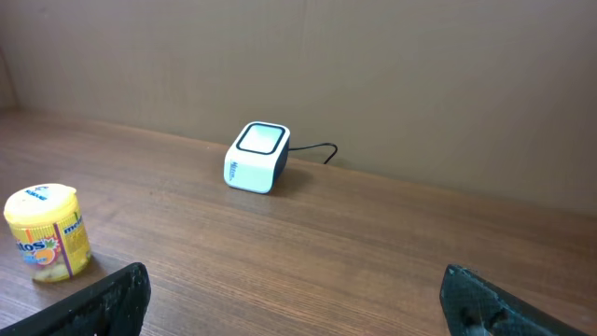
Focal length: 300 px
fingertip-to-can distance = 31.3 cm
